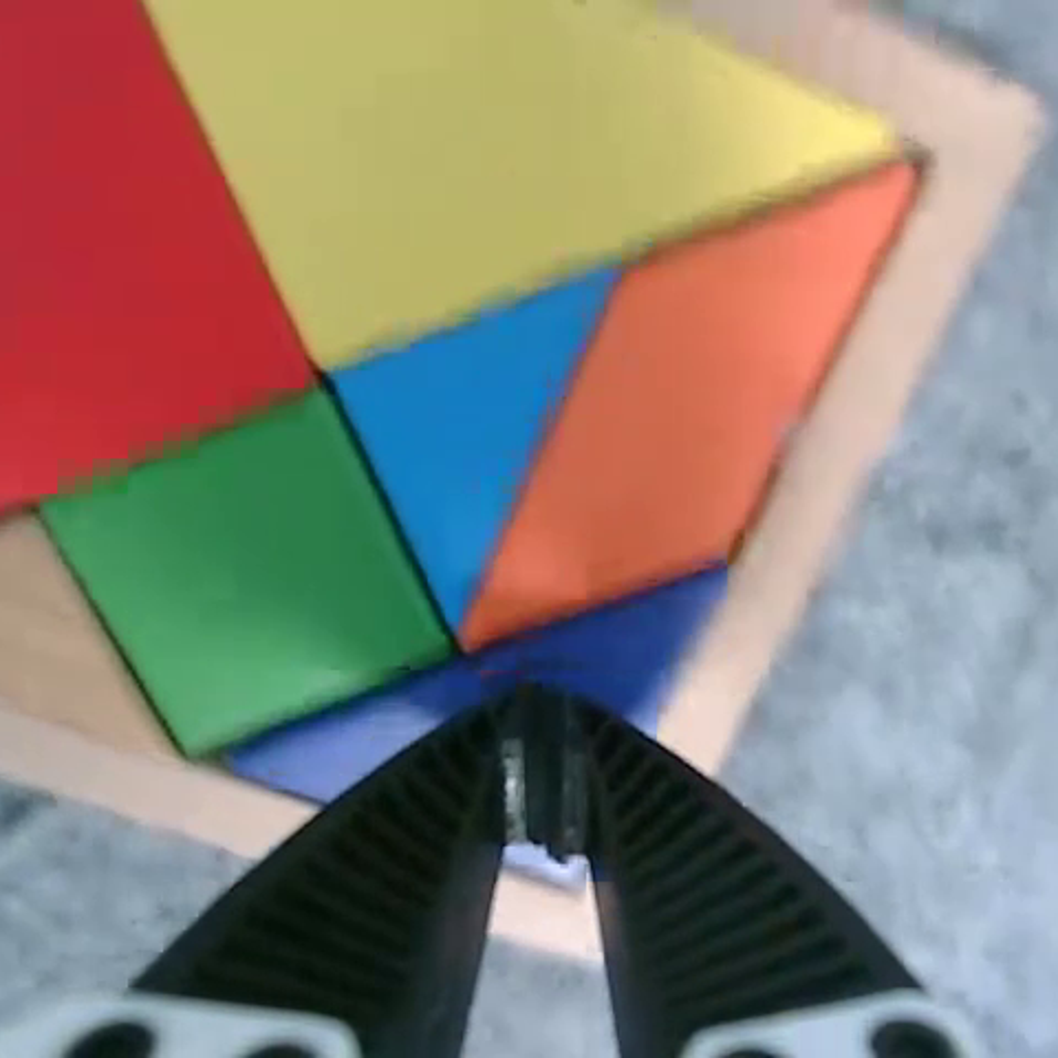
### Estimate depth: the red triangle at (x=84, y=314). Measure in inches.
4.2 inches

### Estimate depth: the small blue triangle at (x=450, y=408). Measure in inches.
4.4 inches

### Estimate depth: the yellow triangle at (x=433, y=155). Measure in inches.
4.2 inches

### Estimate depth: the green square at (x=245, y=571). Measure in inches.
4.5 inches

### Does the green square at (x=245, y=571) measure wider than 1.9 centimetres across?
yes

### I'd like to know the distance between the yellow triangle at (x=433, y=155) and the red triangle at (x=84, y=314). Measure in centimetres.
4.1 centimetres

